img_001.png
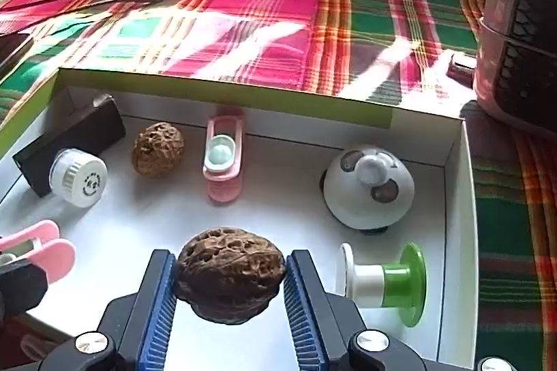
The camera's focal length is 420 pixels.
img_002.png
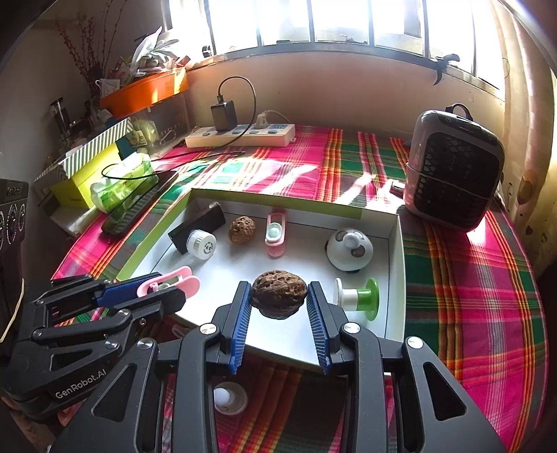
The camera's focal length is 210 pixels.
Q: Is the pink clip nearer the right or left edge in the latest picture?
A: left
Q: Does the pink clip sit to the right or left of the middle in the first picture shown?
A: left
